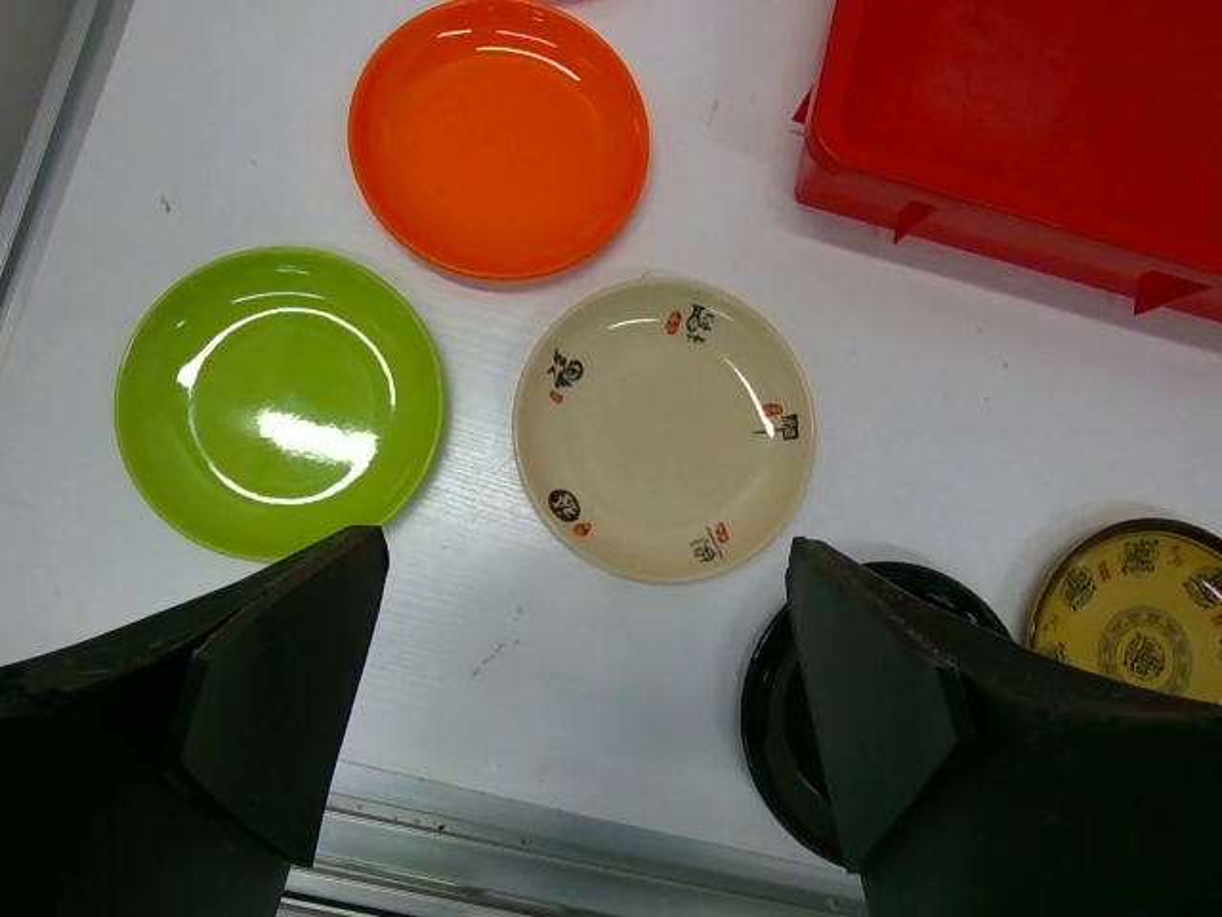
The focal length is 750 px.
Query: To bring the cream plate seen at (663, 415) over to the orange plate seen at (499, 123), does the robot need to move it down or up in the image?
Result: up
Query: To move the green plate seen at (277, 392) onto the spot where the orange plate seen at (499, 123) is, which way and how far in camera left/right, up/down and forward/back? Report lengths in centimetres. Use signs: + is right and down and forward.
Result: +10.3, -14.1, +2.4
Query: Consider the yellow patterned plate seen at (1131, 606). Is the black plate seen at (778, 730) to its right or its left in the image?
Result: left
